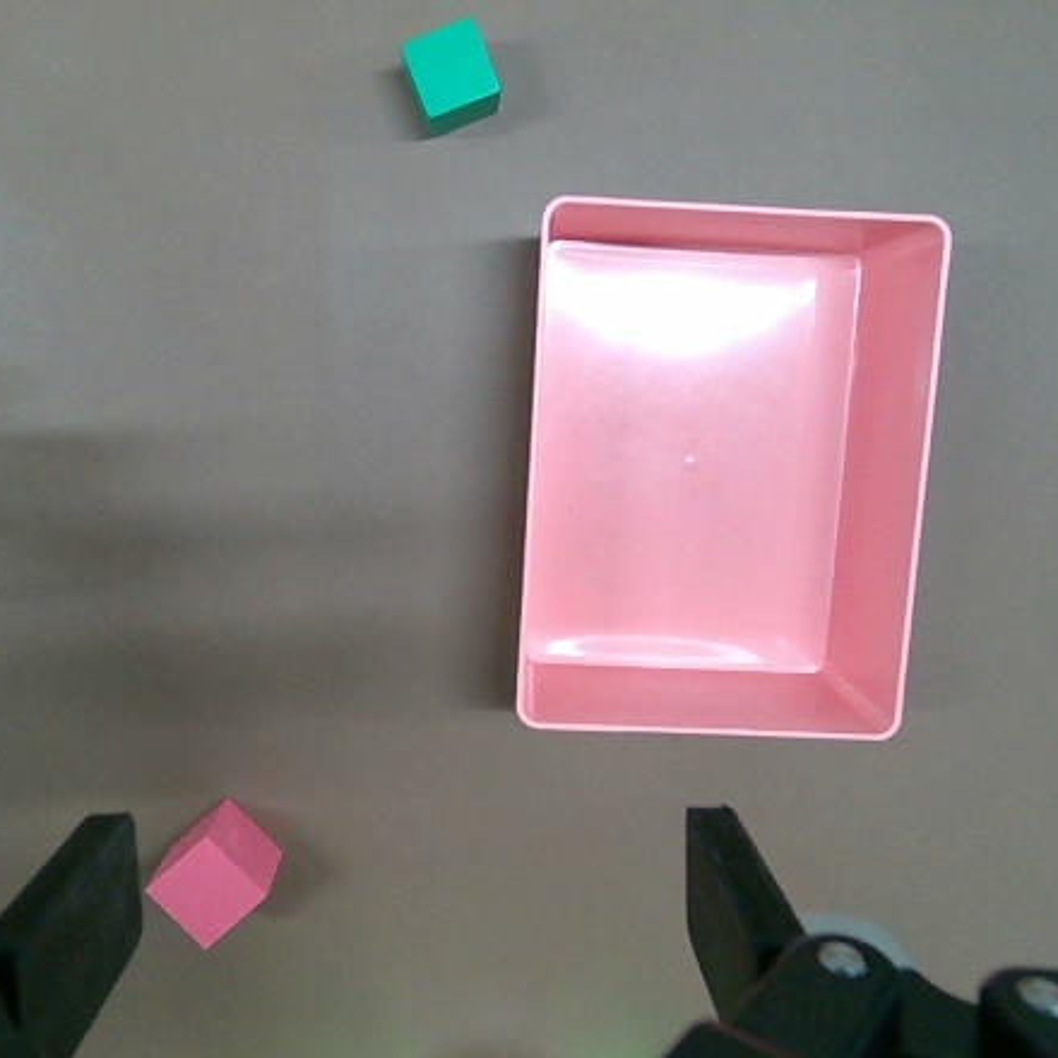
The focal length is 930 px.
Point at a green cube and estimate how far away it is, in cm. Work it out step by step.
Location: (448, 75)
Opposite edges: (433, 29), (470, 123)
Apparent span = √((470 - 433)² + (123 - 29)²) = 101 px
Physical span ≈ 6.0 cm
Distance from the camera = focal length × physical span / apparent span = 930 × 6.0 / 101 = 55.2 cm
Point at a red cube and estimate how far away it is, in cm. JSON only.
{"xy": [212, 876], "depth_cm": 62.4}
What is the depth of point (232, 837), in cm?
64.6
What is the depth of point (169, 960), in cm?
70.2
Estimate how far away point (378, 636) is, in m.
0.671
